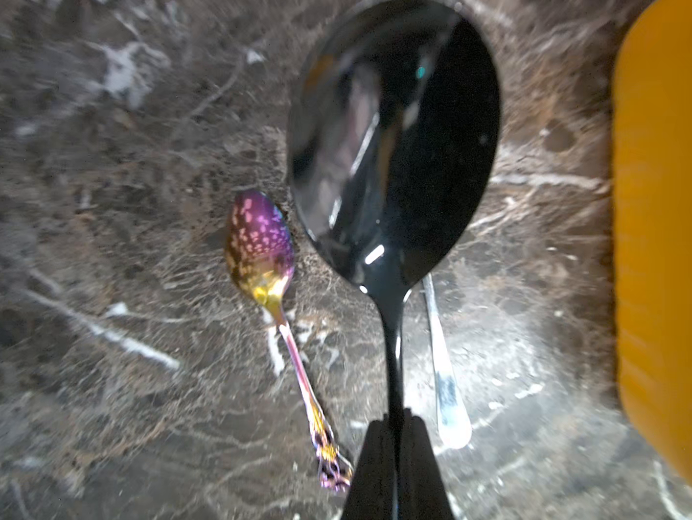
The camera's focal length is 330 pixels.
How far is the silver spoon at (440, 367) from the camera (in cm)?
18.4
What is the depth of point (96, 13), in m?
0.159
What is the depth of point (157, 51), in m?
0.161
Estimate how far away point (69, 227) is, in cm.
17.0
